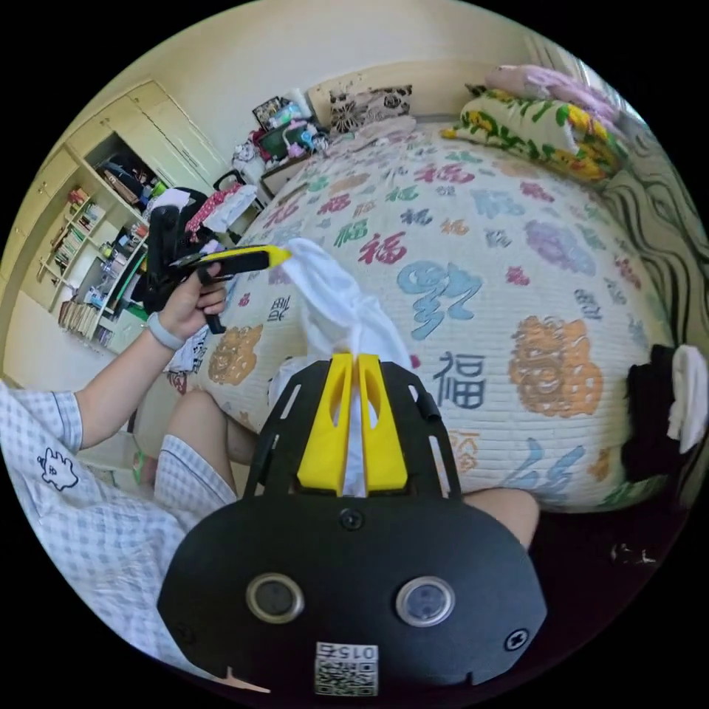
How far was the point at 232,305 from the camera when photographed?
19.83 inches

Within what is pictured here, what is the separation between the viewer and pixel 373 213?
0.438 meters

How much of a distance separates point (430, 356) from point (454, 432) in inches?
4.12

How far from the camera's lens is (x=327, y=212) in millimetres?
521

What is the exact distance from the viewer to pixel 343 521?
45 millimetres

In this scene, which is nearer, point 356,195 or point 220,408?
point 220,408

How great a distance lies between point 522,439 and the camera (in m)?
0.192

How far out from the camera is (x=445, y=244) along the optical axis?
33.0cm

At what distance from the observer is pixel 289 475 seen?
5.9 cm

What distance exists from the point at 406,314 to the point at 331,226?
0.360 metres

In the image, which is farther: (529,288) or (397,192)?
(397,192)

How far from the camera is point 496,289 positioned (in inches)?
10.61

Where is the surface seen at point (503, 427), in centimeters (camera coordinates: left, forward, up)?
(-17.7, 20.6, -8.2)

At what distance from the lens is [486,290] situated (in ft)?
0.902

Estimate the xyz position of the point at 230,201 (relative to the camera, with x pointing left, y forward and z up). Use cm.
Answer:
(79.6, 93.3, 99.8)

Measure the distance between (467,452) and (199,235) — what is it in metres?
1.580

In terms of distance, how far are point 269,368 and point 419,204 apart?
0.492m

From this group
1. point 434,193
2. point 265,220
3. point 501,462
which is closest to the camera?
point 501,462

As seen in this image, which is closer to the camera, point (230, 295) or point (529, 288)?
point (529, 288)

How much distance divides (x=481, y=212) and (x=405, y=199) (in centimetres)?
19.0

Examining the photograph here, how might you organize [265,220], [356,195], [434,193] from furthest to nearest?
[265,220], [356,195], [434,193]

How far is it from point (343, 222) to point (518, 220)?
1.369ft

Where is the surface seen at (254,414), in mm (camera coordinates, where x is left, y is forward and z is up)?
(185, 342, -98)
